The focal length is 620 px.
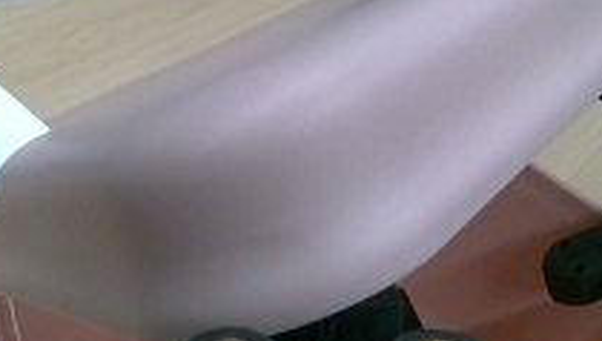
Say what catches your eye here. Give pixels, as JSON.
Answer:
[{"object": "lid", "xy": [328, 167]}]

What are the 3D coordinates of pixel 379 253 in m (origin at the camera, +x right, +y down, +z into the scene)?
(0.010, 0.011, 0.083)

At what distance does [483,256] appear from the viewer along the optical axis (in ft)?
1.02

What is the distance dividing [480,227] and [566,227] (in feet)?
0.13

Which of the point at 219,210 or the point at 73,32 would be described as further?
the point at 73,32

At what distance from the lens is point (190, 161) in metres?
0.07

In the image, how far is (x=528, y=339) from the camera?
305 mm

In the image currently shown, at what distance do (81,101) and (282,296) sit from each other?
1.239ft

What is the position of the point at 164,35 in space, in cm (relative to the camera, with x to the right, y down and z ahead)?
(-10.7, -10.5, 49.0)

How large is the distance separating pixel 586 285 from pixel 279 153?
19.8cm

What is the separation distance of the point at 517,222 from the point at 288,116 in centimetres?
24.0

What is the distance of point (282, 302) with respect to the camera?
79 mm

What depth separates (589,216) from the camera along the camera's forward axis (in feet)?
0.89

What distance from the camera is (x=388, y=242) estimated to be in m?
0.08

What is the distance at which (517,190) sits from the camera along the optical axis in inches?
11.25

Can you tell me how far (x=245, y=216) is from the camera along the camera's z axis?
0.07 meters
